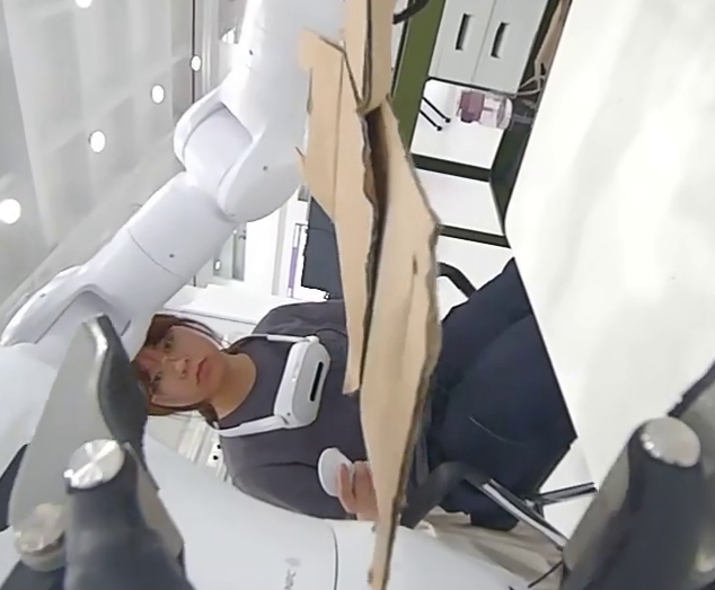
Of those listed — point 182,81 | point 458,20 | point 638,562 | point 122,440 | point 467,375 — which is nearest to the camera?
point 638,562

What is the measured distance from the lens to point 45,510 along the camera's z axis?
0.083 meters

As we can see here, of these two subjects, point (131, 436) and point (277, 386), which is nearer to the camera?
point (131, 436)

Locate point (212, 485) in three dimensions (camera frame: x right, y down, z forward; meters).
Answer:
(-0.133, 0.169, 0.493)

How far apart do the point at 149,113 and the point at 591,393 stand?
22.938ft

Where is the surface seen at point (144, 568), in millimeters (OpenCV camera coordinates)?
(-28, 35, 72)

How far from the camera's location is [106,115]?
5786 mm

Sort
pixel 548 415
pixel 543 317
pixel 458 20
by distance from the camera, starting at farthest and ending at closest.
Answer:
1. pixel 458 20
2. pixel 548 415
3. pixel 543 317

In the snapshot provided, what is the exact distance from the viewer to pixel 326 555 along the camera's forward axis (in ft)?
1.561

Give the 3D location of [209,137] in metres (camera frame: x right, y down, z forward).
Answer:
(-0.133, -0.142, 0.474)

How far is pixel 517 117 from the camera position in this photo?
1.123 m

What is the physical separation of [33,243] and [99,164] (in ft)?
3.857

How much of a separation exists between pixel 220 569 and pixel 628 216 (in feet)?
1.466

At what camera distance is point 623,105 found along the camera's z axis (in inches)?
18.05

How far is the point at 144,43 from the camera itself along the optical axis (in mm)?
6086

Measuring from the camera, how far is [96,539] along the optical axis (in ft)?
0.244

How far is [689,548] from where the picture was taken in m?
0.063

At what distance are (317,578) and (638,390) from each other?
0.307 meters

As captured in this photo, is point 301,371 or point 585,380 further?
point 301,371

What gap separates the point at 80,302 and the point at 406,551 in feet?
1.352

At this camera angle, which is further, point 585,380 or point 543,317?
point 543,317

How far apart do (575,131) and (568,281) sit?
0.170 meters

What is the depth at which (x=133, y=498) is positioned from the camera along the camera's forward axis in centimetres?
8.2
